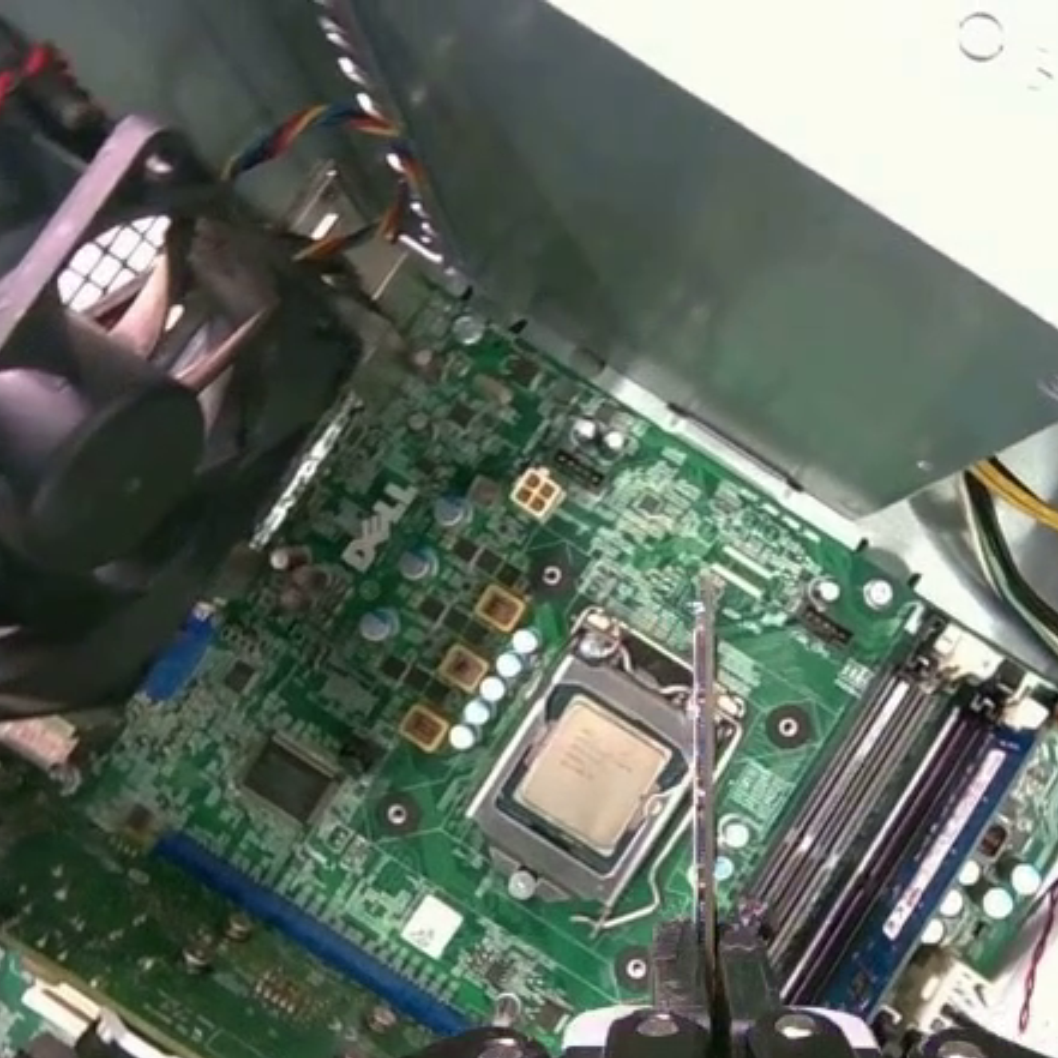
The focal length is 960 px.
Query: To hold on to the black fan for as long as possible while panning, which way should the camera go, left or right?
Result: left
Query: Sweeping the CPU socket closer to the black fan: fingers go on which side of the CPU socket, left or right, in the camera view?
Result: right
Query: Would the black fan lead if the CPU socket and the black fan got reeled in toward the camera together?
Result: yes
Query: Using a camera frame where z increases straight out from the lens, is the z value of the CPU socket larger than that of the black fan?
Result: yes
